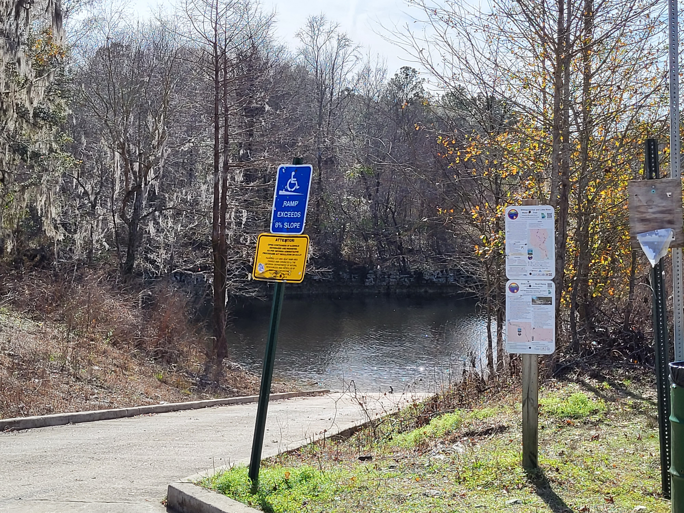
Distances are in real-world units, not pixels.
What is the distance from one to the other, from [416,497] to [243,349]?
965 inches

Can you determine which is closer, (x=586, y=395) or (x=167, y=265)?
(x=586, y=395)

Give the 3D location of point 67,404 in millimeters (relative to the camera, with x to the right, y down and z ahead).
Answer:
(-4804, 2593, 11758)

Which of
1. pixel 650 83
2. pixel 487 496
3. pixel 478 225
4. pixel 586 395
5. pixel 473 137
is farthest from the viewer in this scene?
pixel 478 225

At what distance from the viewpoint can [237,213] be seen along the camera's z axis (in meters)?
23.2

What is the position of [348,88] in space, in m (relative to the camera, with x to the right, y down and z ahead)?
(0.55, -13.81, 55.06)

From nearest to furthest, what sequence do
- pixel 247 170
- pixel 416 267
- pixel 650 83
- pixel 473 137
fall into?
pixel 650 83, pixel 473 137, pixel 247 170, pixel 416 267

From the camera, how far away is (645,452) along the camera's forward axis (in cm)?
571

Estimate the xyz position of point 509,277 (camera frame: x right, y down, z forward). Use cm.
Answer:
(132, 17, 529)

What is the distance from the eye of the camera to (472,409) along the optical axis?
29.3 ft

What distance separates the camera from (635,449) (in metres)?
5.80

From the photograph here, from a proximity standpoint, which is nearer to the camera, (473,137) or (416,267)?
(473,137)

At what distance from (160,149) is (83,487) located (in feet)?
64.2

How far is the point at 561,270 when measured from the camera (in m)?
9.54

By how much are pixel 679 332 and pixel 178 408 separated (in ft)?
37.2

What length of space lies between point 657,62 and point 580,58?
1.27 metres

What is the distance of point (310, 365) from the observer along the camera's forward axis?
2634 cm

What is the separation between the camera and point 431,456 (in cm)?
619

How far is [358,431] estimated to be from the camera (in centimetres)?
995

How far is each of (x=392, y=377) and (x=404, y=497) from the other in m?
19.4

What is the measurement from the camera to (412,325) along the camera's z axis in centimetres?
3566

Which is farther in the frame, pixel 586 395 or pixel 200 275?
pixel 200 275

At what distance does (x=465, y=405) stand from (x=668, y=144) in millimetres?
4928
